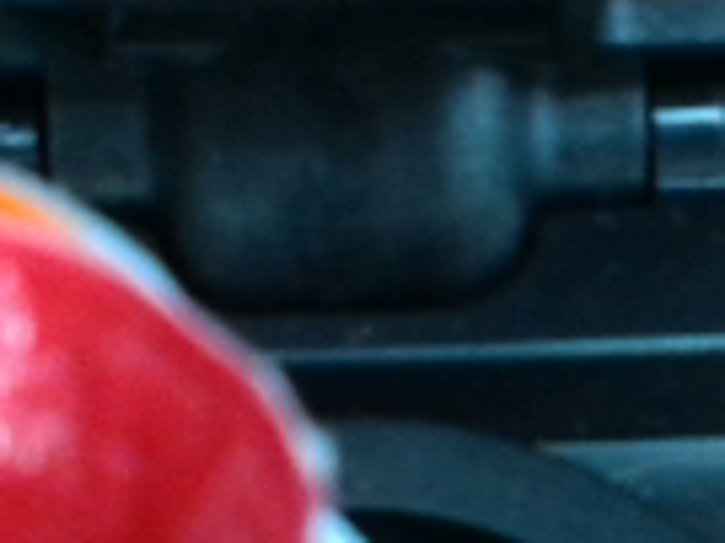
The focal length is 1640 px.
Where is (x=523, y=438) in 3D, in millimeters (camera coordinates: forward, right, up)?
(102, 10, -10)

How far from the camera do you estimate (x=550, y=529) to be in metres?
0.091

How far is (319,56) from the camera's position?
97 mm

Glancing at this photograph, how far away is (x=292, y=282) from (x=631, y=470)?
0.95 inches

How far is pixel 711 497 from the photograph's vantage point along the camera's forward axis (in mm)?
100

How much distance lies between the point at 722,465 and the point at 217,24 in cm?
4.1

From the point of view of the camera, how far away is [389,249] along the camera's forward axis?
99 mm

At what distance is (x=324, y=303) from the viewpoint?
100 millimetres

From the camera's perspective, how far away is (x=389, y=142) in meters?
0.098

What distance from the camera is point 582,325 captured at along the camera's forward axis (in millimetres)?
98

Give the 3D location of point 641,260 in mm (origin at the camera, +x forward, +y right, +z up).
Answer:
(99, 17, 1)

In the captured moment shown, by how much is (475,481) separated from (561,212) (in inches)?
0.74

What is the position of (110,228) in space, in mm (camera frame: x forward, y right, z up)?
(107, -16, 3)

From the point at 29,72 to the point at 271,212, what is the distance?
0.058ft

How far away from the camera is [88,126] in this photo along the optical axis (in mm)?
105

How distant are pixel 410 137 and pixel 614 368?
1.8 centimetres

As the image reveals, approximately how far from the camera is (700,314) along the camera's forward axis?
9.7 cm
